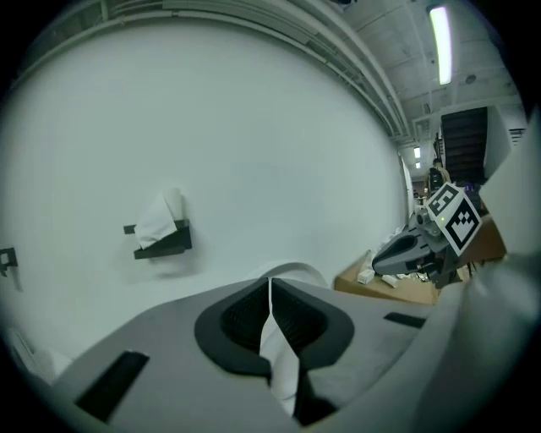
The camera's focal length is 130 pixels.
The distance from the camera to the spot at pixel x=174, y=150 is 0.344 metres.
The direct distance between the spot at pixel x=315, y=144 and the spot at pixel x=269, y=243 works out to 0.597 metres.
Between the spot at pixel x=183, y=277 and the spot at pixel x=248, y=155, the more distant from the lens is the spot at pixel x=248, y=155.
The distance from the camera to the spot at pixel x=363, y=134 is 1.016 metres.
Between the spot at pixel x=315, y=144 and the spot at pixel x=219, y=196, the one that comes first in depth is the spot at pixel x=219, y=196.
